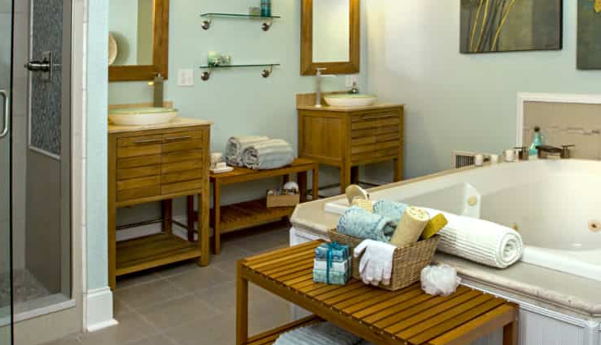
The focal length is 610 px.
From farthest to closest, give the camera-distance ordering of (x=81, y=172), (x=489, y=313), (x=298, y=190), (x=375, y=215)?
1. (x=298, y=190)
2. (x=81, y=172)
3. (x=375, y=215)
4. (x=489, y=313)

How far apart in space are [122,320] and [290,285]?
131 centimetres

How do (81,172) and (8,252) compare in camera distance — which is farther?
(81,172)

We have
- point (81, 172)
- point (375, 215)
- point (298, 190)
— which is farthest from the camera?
point (298, 190)

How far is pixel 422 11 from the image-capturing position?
453 cm

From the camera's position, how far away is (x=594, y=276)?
171cm

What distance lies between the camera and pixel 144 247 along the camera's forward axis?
364cm

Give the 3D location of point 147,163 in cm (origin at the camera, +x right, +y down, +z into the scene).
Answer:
(-80, -5, 326)

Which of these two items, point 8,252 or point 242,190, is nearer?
point 8,252

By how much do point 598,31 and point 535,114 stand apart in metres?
0.63

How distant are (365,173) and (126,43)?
88.5 inches

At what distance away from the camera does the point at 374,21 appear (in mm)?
4957

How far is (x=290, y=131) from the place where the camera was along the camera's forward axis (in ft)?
15.3

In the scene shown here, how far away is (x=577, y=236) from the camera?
128 inches

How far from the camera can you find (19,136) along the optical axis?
110 inches

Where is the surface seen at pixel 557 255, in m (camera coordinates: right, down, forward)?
(0.77, 0.25, 1.82)

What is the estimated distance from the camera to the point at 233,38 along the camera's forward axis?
4247 mm

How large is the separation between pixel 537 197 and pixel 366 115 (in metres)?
1.41

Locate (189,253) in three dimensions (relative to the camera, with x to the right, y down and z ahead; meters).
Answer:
(-0.62, 0.45, 3.56)

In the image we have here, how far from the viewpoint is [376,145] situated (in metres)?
4.47

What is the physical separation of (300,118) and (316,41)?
617 millimetres

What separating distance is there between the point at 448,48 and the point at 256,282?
2.96 meters

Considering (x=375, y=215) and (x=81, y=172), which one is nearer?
(x=375, y=215)
